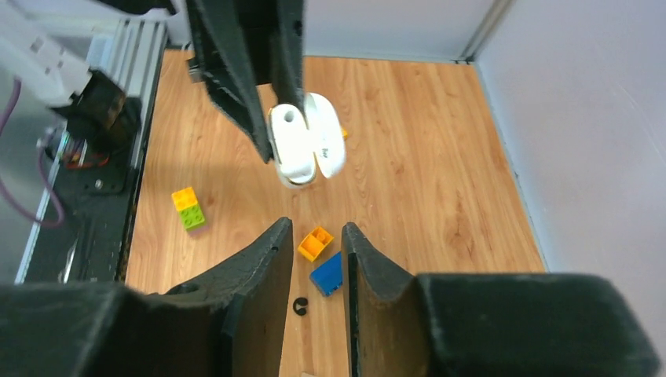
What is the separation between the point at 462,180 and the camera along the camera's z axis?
66.8cm

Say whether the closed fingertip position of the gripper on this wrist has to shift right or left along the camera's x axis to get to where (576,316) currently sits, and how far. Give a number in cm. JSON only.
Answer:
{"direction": "right", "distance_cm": 2.9}

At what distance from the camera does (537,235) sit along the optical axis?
25.12 inches

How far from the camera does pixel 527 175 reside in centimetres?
67.5

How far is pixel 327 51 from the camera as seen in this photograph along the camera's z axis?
2.667 ft

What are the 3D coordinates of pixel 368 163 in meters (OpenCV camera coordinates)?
(0.076, -0.044, 0.652)

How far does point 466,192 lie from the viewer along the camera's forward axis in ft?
2.15

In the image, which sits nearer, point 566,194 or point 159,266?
point 159,266

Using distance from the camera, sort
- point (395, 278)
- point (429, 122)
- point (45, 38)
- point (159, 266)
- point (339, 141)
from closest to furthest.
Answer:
point (395, 278) < point (339, 141) < point (45, 38) < point (159, 266) < point (429, 122)

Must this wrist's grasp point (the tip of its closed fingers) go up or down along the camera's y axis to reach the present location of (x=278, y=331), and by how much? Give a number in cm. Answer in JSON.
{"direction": "down", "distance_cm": 2.9}

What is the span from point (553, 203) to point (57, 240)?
82.9cm

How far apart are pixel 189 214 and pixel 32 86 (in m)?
0.26

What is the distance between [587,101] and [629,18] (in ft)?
0.40

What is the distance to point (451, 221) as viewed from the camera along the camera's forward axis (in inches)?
24.52

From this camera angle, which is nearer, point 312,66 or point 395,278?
point 395,278

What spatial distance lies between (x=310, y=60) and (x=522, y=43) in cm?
44.6

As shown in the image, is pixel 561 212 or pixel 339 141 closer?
pixel 339 141

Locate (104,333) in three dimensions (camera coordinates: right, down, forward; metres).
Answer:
(-0.021, 0.014, 0.032)

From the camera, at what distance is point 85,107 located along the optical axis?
460 mm

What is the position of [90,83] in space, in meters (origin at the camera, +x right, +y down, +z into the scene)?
(-0.335, -0.144, 0.468)

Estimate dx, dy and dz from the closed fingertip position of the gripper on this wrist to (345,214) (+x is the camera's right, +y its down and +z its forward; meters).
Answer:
(0.034, 0.031, 0.449)

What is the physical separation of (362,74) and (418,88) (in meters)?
0.13

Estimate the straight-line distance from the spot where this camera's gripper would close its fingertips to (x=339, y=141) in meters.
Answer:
0.07

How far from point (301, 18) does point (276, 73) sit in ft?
0.14

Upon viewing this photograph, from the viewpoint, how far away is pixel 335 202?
606 millimetres

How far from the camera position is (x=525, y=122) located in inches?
26.76

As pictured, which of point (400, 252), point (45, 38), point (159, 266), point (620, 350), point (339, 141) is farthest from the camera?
point (400, 252)
